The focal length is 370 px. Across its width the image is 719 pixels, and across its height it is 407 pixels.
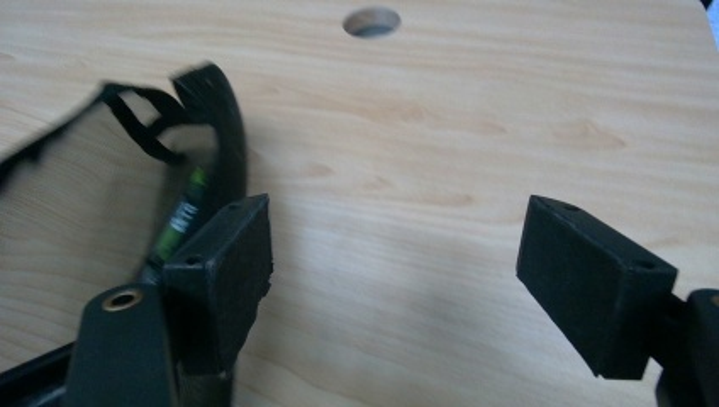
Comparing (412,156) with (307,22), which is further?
(307,22)

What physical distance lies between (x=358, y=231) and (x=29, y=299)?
0.589ft

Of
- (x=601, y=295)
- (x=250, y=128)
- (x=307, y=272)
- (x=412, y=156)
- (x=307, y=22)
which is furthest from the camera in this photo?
(x=307, y=22)

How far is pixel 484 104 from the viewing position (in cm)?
24.5

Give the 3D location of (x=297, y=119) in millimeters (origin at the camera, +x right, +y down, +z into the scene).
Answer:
(-42, -58, 255)

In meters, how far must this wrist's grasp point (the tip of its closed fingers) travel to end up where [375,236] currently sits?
0.085

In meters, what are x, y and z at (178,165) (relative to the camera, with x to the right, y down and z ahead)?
(-0.118, -0.025, 0.241)

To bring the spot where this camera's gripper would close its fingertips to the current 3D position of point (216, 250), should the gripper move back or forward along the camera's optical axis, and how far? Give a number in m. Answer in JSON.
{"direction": "back", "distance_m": 0.041}

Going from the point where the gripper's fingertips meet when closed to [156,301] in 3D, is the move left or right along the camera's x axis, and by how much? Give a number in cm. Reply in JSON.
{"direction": "left", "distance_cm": 4.4}

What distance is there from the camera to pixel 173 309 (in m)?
0.068

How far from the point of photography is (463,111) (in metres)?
0.244

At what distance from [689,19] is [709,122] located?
112mm

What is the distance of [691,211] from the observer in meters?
0.187

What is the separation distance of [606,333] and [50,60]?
17.76 inches

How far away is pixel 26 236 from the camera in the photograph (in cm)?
22.0

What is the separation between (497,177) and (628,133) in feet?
0.285

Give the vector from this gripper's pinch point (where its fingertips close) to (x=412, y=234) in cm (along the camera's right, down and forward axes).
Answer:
(2.0, 1.0, 8.3)

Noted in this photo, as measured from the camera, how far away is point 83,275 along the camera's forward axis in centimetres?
20.1

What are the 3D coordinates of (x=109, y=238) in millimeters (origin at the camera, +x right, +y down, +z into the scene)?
(-145, 21, 213)

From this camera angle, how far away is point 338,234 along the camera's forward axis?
200mm

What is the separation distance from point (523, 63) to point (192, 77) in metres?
0.221

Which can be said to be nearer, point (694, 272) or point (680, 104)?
point (694, 272)

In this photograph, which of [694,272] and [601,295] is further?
[694,272]

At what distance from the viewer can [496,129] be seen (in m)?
0.231

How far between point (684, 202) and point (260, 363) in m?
0.227

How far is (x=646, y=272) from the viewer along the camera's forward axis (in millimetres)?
66

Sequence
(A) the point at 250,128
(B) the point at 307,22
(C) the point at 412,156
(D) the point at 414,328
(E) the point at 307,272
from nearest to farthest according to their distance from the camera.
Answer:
(D) the point at 414,328, (E) the point at 307,272, (C) the point at 412,156, (A) the point at 250,128, (B) the point at 307,22
